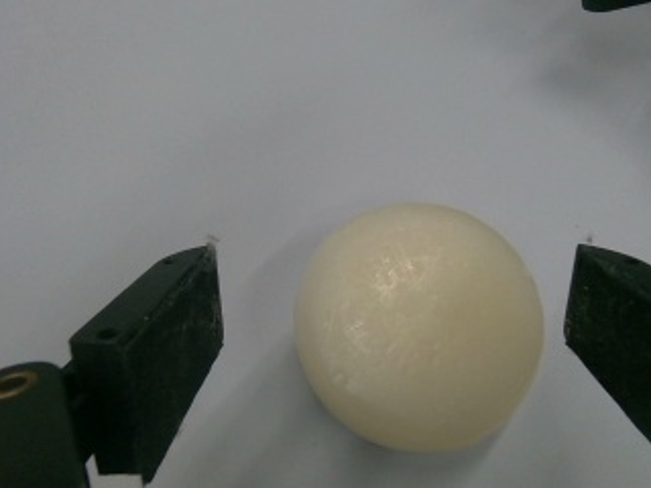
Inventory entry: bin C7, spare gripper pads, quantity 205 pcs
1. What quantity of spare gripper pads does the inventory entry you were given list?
The entry lists 205 pcs of spare gripper pads.
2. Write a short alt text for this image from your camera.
A cream round object rests between black gripper jaws on a pale surface.
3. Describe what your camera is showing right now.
A smooth, cream-coloured round object sits on a plain pale surface between two dark gripper fingers.
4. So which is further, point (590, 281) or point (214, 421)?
Point (214, 421), it's more distant.
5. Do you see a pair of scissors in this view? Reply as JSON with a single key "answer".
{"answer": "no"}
